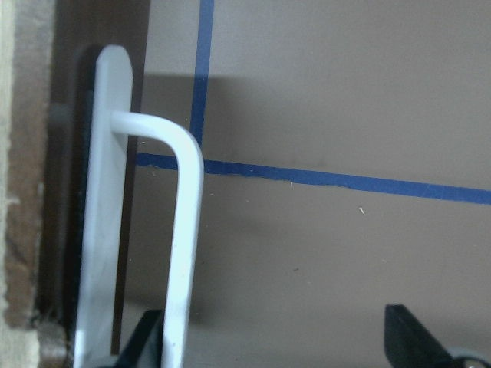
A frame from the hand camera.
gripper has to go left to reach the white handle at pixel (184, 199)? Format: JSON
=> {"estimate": true}
